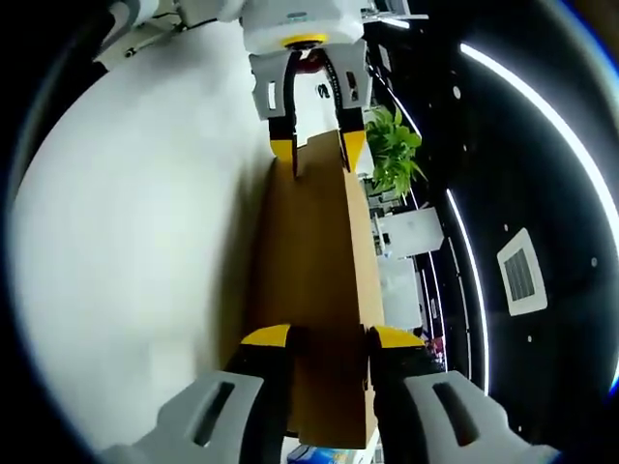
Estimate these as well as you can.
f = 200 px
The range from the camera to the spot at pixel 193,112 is one hundred twenty-four millimetres.
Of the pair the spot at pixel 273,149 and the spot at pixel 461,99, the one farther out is the spot at pixel 461,99.
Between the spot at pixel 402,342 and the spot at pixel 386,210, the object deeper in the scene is the spot at pixel 386,210.
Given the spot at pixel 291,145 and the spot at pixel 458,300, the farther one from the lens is the spot at pixel 458,300.
